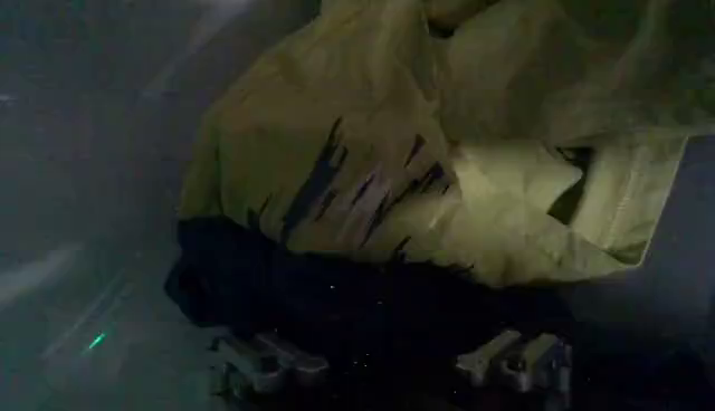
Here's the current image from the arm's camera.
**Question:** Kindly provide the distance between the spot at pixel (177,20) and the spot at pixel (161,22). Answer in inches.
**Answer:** 0.4

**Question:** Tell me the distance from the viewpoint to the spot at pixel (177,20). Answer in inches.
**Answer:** 8.4

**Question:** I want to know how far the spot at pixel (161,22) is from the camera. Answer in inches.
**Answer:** 8.4

